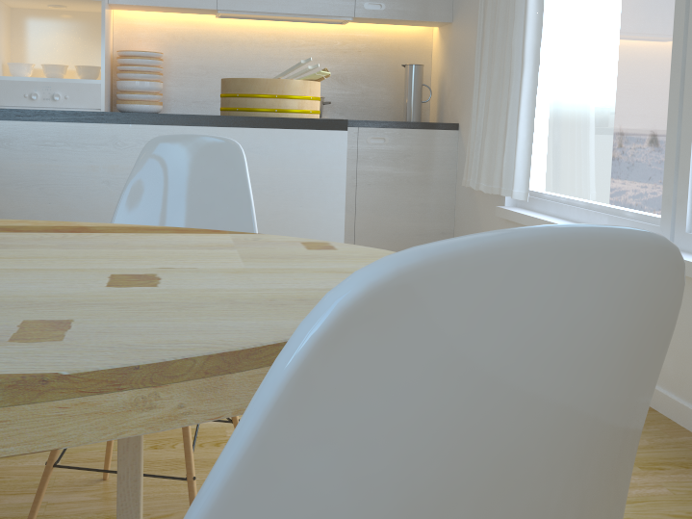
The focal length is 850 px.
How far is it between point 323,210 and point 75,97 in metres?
2.14

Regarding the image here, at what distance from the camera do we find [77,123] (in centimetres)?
281

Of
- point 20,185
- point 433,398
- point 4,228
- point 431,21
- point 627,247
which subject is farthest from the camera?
point 431,21

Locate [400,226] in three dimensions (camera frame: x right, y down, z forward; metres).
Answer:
(0.32, -0.19, 4.96)

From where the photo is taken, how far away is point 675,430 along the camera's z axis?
276cm

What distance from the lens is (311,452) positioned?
1.20 feet

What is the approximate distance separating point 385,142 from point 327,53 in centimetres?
84

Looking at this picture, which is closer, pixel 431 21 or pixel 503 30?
pixel 503 30

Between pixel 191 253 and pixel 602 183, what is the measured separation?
2.50 meters

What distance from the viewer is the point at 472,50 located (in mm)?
4697

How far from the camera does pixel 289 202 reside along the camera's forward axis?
2.99 metres

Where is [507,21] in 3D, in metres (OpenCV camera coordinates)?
(0.77, -1.12, 3.96)

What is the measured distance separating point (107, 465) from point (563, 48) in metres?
2.68

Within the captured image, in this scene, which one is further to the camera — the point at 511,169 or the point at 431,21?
the point at 431,21

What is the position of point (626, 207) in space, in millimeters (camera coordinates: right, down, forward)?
(1085, -202, 3305)

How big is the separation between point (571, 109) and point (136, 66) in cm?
249

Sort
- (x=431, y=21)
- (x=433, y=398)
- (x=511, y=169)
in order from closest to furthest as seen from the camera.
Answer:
(x=433, y=398), (x=511, y=169), (x=431, y=21)

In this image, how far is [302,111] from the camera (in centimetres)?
306

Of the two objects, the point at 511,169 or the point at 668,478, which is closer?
the point at 668,478

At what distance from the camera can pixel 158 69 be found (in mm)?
4892

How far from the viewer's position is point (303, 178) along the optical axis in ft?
9.80

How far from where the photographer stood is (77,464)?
7.67 ft

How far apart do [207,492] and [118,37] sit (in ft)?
16.6
